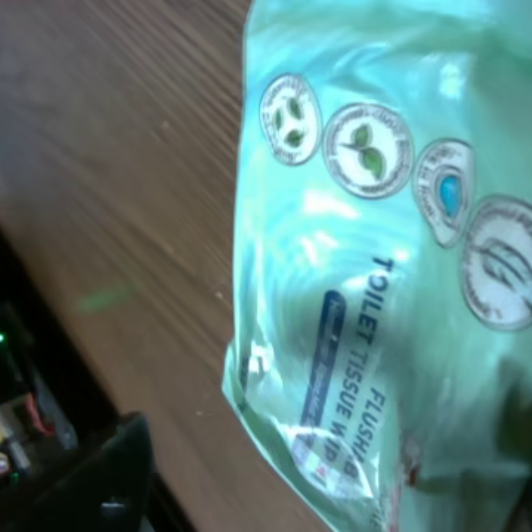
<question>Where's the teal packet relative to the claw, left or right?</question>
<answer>The answer is right.</answer>
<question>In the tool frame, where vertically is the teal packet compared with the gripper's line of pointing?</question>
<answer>Jog 5.6 centimeters up.</answer>
